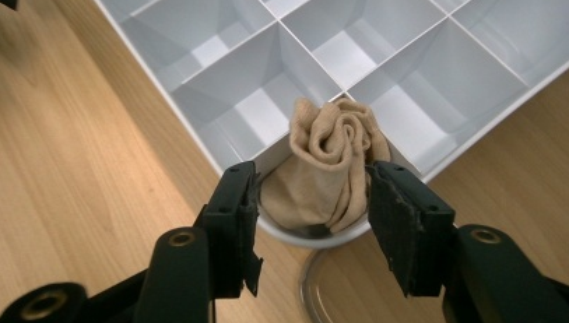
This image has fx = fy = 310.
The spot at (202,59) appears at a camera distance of twenty-four centimetres.
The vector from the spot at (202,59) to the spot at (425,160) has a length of nineteen centimetres.
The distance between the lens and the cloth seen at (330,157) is fourteen centimetres.
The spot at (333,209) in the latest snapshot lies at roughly fifteen centimetres from the camera.
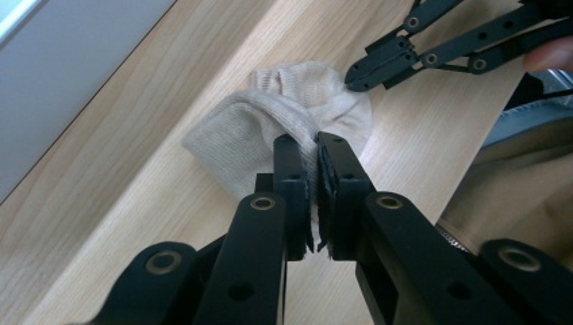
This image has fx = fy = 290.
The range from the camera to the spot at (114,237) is sixteen centimetres.
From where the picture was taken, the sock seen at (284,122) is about eleven centimetres away.
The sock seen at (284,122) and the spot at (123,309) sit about eight centimetres from each other.
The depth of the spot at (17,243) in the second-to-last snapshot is twenty-two centimetres.
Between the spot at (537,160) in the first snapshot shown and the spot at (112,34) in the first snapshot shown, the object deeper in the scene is the spot at (112,34) in the first snapshot shown.
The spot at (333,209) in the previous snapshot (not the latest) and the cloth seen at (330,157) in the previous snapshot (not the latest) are three centimetres apart.
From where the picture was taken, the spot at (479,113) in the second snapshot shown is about twenty-one centimetres away.
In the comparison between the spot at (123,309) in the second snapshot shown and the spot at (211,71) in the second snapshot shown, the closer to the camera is the spot at (123,309) in the second snapshot shown.
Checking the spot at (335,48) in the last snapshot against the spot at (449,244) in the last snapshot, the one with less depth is the spot at (449,244) in the last snapshot.
